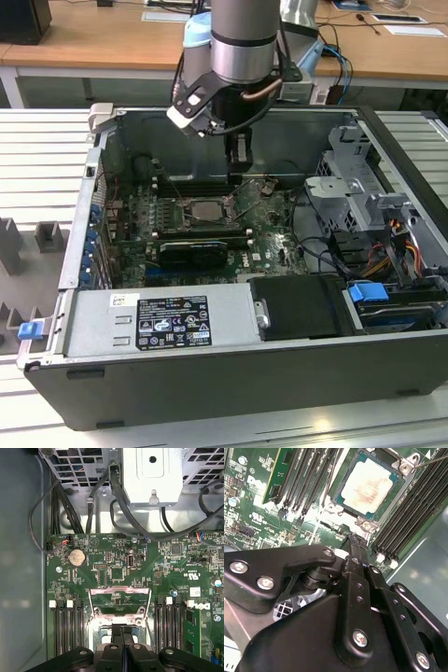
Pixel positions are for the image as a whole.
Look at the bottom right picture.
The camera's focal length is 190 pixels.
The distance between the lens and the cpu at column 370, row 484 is 18.6 centimeters.
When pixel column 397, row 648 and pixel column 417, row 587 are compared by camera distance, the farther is pixel column 417, row 587.
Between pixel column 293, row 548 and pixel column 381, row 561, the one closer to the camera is pixel column 293, row 548.
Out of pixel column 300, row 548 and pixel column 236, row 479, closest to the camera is pixel column 300, row 548.
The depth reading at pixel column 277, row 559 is 8.6 centimeters.
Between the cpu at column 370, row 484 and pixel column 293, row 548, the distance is 12.4 centimeters.
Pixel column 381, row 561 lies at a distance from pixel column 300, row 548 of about 14.1 centimeters.
